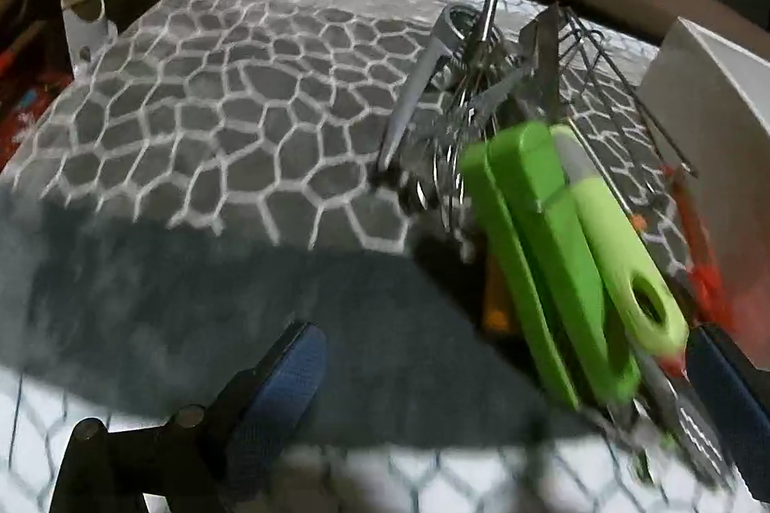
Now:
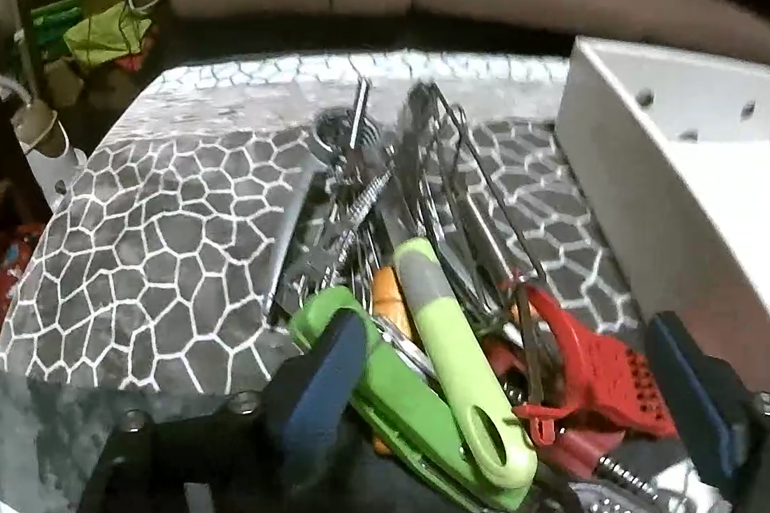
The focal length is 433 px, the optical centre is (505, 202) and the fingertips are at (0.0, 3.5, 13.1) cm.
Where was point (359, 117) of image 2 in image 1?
[489, 19]
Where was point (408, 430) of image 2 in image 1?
[561, 289]
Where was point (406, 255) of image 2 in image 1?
[562, 134]
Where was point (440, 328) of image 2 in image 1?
[599, 204]
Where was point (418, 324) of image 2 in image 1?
[575, 197]
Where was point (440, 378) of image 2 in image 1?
[594, 247]
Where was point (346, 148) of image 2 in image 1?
[474, 42]
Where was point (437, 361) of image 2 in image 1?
[591, 233]
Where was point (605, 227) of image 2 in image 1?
[679, 183]
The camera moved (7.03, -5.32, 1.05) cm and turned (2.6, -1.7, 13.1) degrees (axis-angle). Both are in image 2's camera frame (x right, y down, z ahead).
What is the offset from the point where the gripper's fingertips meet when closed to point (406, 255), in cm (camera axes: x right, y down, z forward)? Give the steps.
Match in image 1: (562, 134)
Lens distortion: small
With the camera's turn undone = (562, 134) rotated by (-2.6, 1.7, -13.1) degrees = (560, 141)
Disparity in x = 560 − 406 = 154 px
Pixels from centre = 560 − 505 = 55 px
Depth = (focal length × move right − pixels from centre × move ahead) / disparity = (433 × 7.03 − 55 × 1.05) / 154 = (3043.99 − 57.75) / 154 = 2986.24 / 154 = 19.4 cm
Right of the camera = (x − centre x) × depth / focal length = (406 − 505) × 19.4 / 433 = -4.4 cm
Down from the camera = (y − centre y) × depth / focal length = (255 − 202) × 19.4 / 433 = 2.4 cm
Offset = (right, down, depth) − fingertips = (-4.4, 2.4, 19.4) − (0.0, 3.5, 13.1) = (-4.4, -1.1, 6.3) cm
If I closed now, would that point be between the fingertips? no
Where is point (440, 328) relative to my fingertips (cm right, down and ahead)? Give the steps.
Match in image 1: (599, 204)
Lens distortion: small
With the camera's turn undone = (599, 204) rotated by (-2.6, 1.7, -13.1) degrees = (613, 201)
Disparity in x = 613 − 440 = 173 px
Pixels from centre = 613 − 505 = 108 px
Depth = (focal length × move right − pixels from centre × move ahead) / disparity = (433 × 7.03 − 108 × 1.05) / 173 = (3043.99 − 113.4) / 173 = 2930.59 / 173 = 16.9 cm
Right of the camera ≈ -2.6 cm
Down from the camera ≈ 5.1 cm
Offset = (right, down, depth) − fingertips = (-2.6, 5.1, 16.9) − (0.0, 3.5, 13.1) = (-2.6, 1.6, 3.8) cm
If I closed now, would that point be between the fingertips? no
